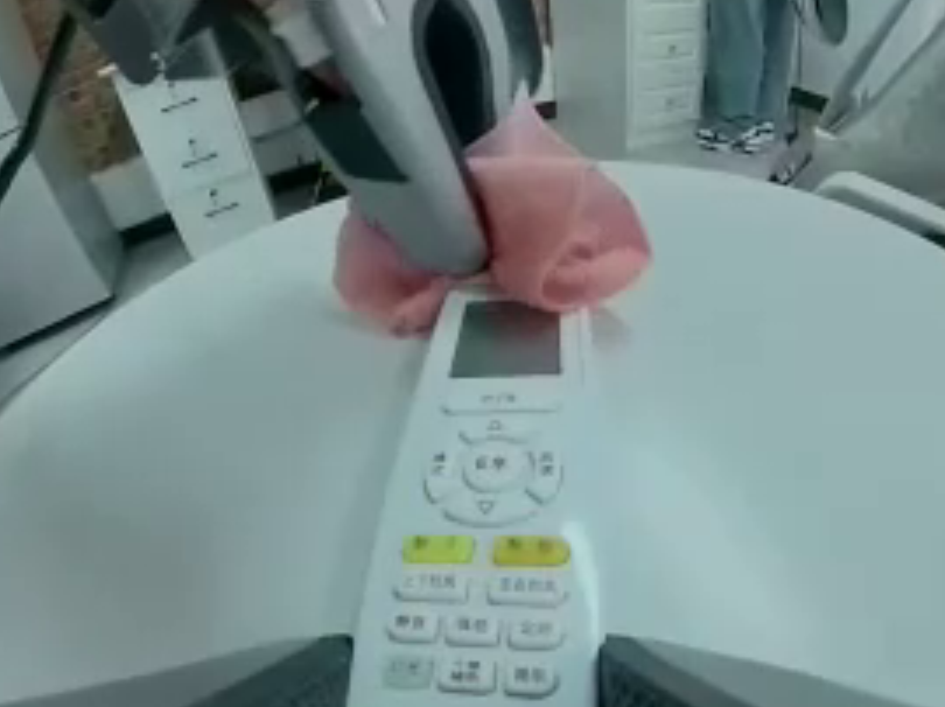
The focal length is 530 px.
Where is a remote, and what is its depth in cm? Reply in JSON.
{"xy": [474, 635], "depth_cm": 10.7}
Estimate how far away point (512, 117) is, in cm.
17.4
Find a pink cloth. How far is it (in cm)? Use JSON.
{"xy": [568, 243], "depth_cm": 16.4}
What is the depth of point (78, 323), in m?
1.622
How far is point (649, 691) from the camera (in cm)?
8.6
